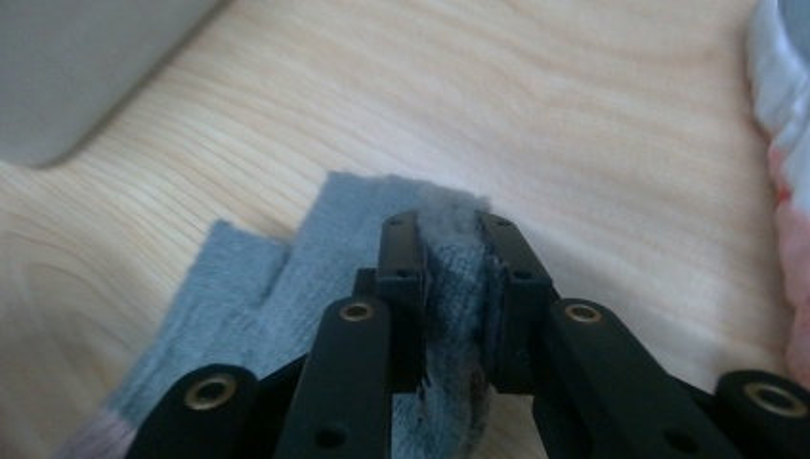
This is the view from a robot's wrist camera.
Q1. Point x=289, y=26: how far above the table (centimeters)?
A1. Measured up from the table, point x=289, y=26 is at 0.0 cm.

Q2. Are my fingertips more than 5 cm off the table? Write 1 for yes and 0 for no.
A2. 0

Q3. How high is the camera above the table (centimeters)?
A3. The camera is 13.9 cm above the table.

